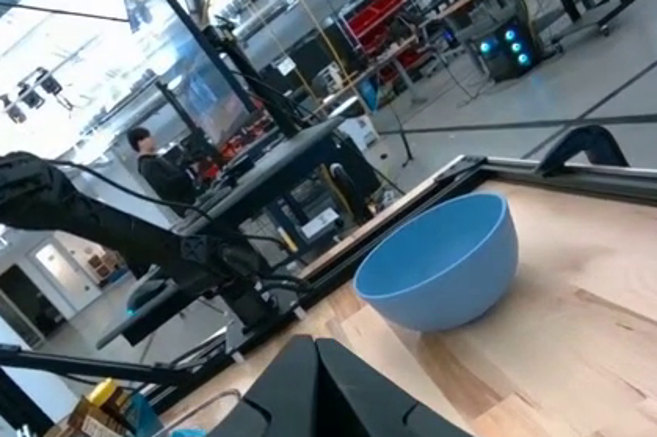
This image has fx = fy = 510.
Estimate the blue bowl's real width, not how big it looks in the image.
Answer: 12.7 centimetres
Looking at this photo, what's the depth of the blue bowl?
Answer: 51.4 centimetres
